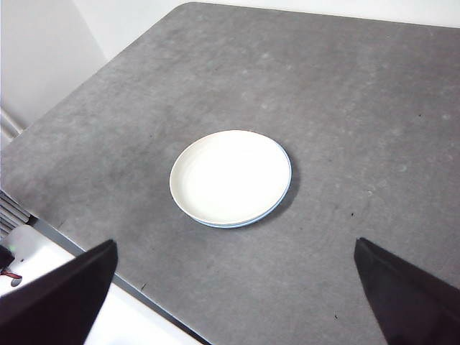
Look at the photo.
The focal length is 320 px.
Determine the physical width of the white plate @ (231, 177). Roughly is fine. -> Looks like 21 cm.
